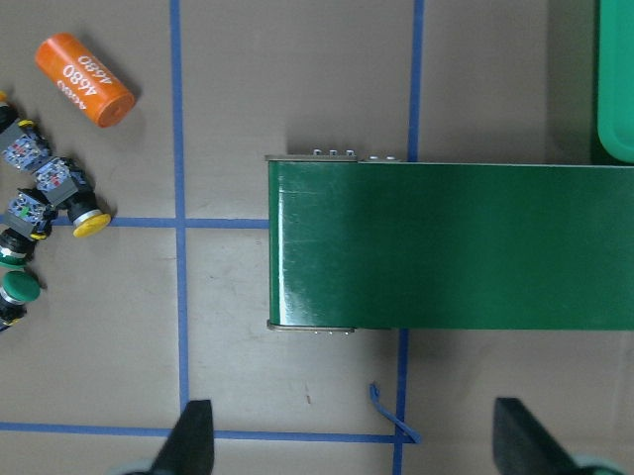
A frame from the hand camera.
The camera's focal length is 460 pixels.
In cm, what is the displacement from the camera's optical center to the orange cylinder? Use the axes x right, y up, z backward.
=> (-23.6, 16.3, -41.7)
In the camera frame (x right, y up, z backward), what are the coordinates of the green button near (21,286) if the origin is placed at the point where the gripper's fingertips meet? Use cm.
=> (-31.9, 0.8, -30.7)
